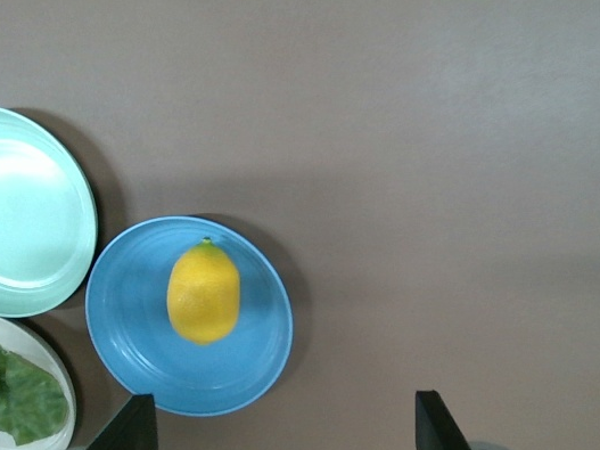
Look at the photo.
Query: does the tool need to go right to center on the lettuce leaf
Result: nope
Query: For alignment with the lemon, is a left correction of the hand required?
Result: yep
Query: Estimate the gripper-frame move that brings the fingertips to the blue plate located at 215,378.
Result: left by 0.084 m, down by 0.108 m, forward by 0.254 m
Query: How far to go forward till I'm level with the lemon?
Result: 0.193 m
